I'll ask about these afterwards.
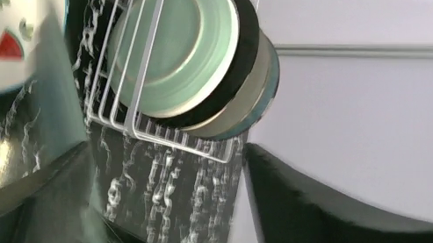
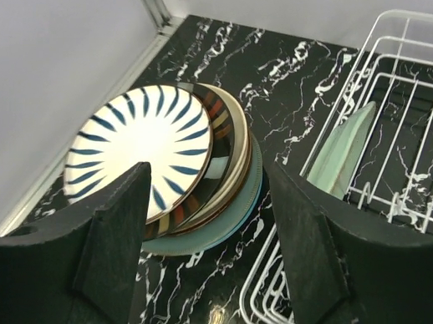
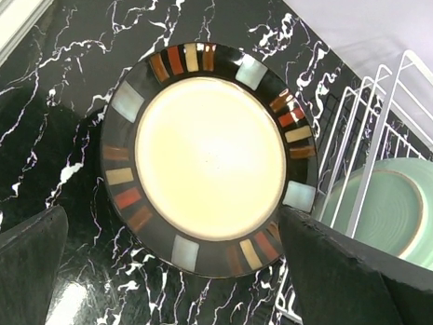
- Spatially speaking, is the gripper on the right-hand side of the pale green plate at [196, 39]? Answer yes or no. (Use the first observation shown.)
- No
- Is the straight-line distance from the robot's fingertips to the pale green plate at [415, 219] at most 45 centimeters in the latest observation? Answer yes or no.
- Yes
